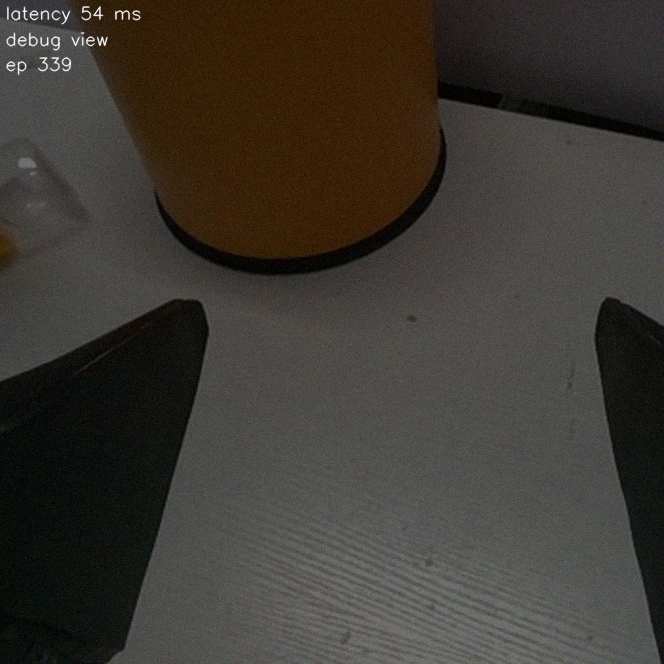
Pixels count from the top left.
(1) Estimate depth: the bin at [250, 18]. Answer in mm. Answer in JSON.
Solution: {"estimate_mm": 377}
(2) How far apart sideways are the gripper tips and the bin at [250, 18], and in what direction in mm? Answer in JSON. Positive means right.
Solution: {"right_mm": -87}
